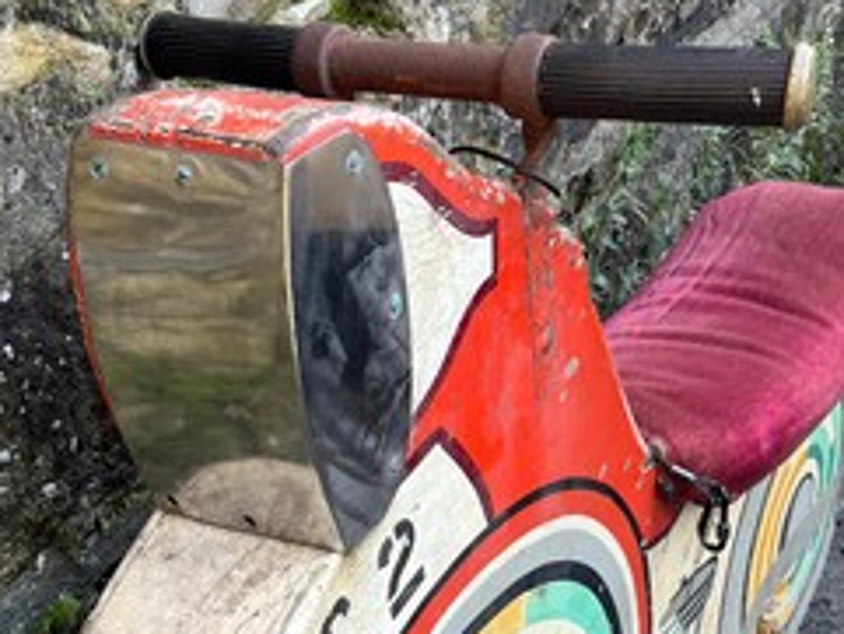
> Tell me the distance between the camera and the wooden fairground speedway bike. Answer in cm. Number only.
124.5
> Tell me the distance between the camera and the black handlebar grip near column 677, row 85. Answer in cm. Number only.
123.2
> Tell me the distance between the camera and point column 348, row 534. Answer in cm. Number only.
116.5
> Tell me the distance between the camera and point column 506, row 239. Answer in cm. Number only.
126.0
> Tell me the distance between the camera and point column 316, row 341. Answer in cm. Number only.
110.4
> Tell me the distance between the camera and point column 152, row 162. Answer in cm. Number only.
108.1
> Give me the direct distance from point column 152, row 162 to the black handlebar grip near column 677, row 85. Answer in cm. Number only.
31.0
